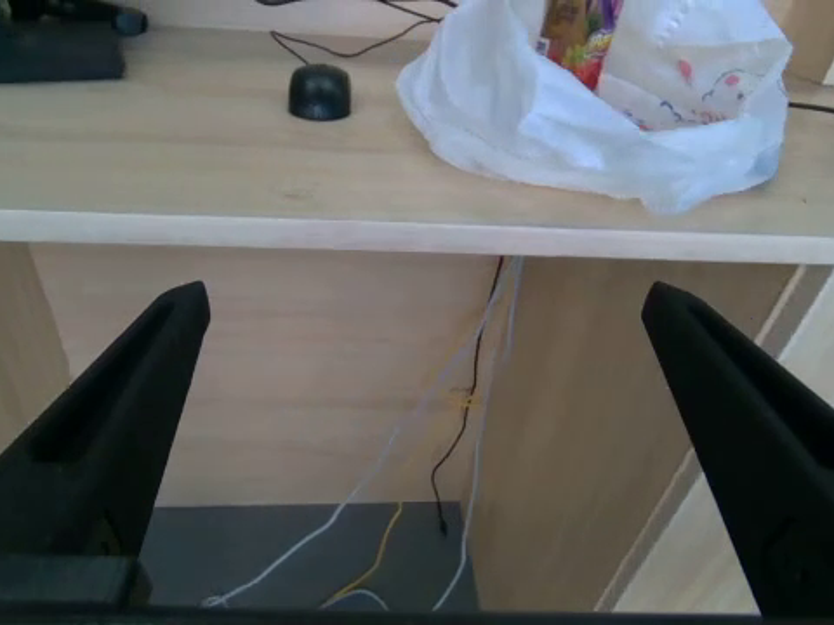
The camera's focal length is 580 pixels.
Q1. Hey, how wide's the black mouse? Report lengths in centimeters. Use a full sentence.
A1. For the black mouse, the width is 5.0 cm.

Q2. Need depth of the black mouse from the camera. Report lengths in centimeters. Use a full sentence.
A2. The camera's distance to the black mouse comes out to 46.7 cm.

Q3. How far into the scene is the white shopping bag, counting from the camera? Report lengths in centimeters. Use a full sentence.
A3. From the lens, the white shopping bag is about 53.4 cm away.

